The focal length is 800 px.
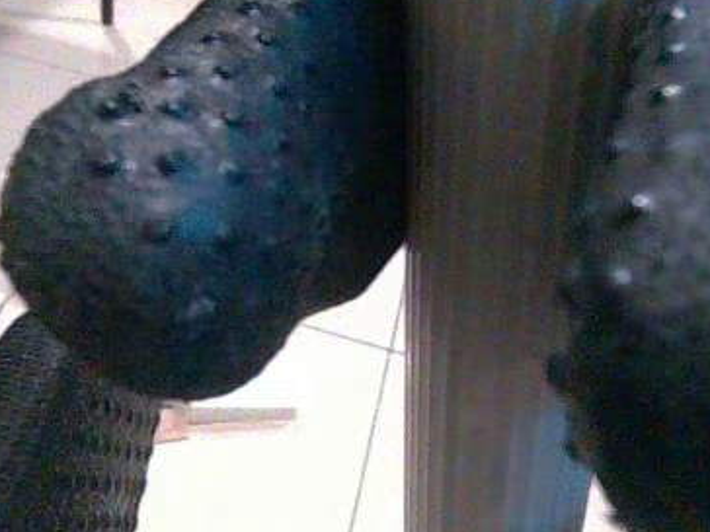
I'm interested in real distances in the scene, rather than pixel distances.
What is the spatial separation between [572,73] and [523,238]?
17 mm

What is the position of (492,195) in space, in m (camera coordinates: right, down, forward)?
(0.013, -0.007, 0.075)

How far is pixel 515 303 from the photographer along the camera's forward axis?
3.13 inches

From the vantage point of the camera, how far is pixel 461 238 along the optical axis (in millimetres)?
80

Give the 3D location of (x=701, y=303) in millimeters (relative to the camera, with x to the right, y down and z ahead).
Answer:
(31, 3, 71)

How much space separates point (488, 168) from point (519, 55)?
0.012 metres

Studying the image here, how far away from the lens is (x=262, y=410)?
1078 millimetres

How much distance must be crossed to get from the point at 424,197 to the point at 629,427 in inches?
1.16

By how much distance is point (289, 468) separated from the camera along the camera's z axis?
3.415 feet

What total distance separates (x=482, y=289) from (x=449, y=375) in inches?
0.52

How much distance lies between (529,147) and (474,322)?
0.021 m

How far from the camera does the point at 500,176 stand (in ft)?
0.240

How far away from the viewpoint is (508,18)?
0.208ft

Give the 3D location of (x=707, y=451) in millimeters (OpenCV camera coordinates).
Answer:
(32, 17, 72)

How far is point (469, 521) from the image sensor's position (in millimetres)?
101

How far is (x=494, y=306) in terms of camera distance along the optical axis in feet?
0.266

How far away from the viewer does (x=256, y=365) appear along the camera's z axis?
6.4 centimetres
